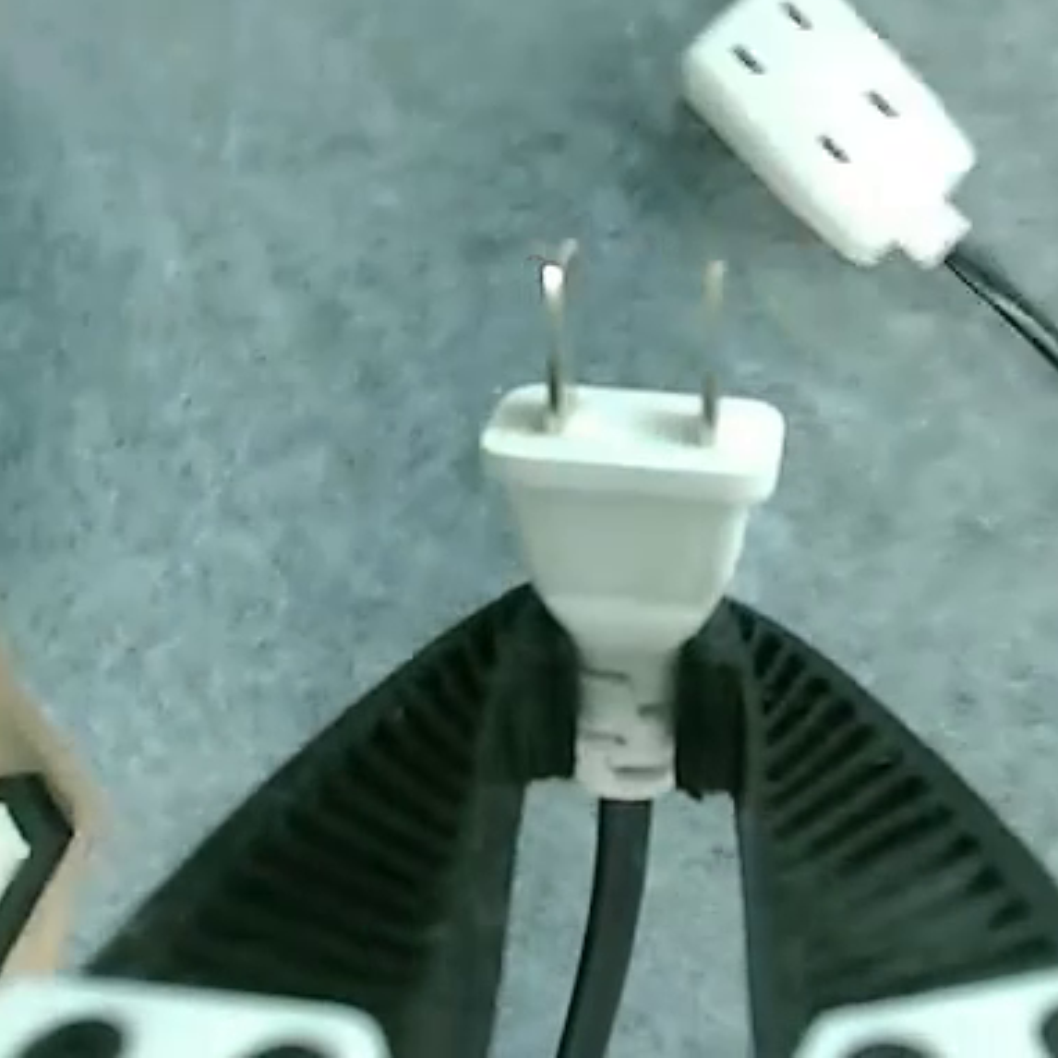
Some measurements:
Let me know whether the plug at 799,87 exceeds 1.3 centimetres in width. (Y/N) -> Y
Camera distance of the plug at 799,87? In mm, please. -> 218 millimetres
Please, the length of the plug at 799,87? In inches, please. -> 2.3 inches
